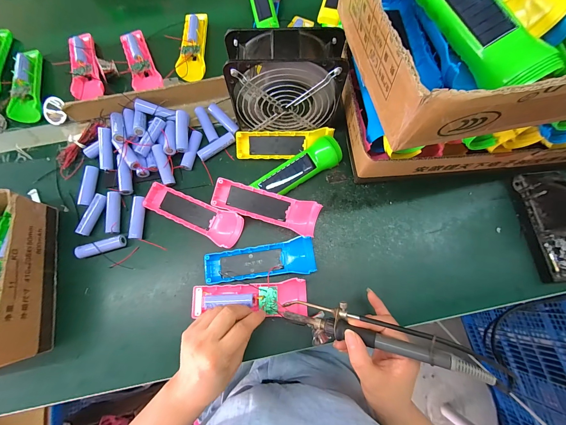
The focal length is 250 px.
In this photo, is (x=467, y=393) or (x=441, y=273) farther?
(x=467, y=393)

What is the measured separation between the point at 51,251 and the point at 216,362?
0.317m

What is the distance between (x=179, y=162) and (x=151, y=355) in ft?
0.934

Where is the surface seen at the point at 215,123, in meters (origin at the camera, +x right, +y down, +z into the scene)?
(-0.117, -0.156, 0.431)

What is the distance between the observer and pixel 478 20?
20.3cm

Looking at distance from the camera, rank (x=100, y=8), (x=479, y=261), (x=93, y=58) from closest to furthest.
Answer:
1. (x=479, y=261)
2. (x=93, y=58)
3. (x=100, y=8)

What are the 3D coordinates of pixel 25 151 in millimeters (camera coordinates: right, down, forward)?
(-444, -106, 425)

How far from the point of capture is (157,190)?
1.283 ft

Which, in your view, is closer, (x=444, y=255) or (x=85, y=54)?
(x=444, y=255)

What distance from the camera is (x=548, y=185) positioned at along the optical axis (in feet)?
1.102

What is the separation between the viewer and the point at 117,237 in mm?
372

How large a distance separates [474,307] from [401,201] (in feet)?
0.574

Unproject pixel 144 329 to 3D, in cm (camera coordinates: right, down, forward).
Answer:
(-19.4, 16.3, 34.4)

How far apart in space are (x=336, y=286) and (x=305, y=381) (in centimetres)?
12.8

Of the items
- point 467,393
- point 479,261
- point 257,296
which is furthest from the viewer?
point 467,393

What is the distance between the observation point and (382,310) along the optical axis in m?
0.311

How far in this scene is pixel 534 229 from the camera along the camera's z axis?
1.167ft

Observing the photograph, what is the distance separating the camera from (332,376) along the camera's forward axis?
32.9 cm

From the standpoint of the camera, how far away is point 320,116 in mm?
363

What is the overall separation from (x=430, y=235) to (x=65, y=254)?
0.555 metres

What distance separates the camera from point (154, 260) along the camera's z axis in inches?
14.72

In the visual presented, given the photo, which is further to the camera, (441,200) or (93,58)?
(93,58)

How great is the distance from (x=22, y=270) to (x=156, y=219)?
16.4 centimetres
